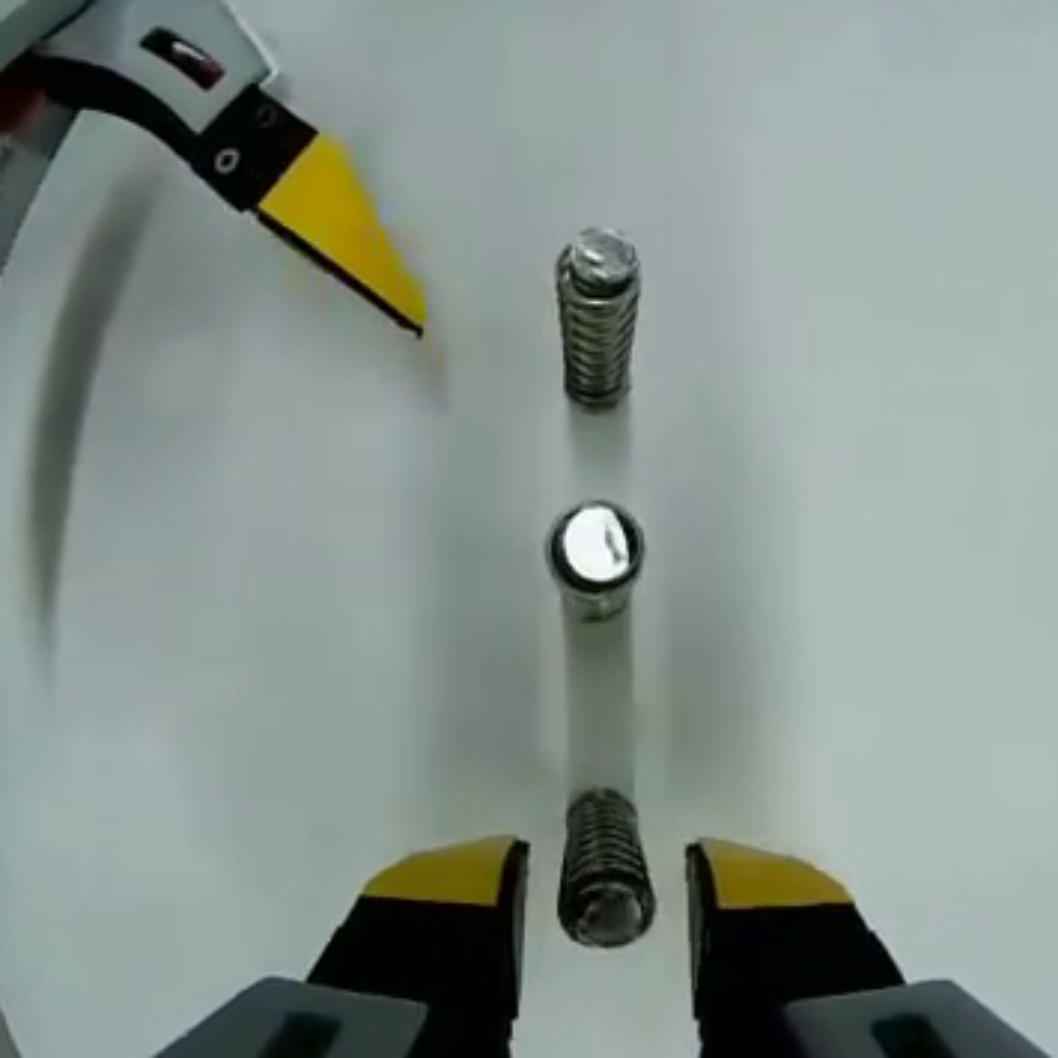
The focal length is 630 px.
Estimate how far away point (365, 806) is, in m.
0.142
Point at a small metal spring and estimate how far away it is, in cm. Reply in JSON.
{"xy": [600, 269], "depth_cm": 10.0}
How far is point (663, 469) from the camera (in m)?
0.154
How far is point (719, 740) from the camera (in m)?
0.147
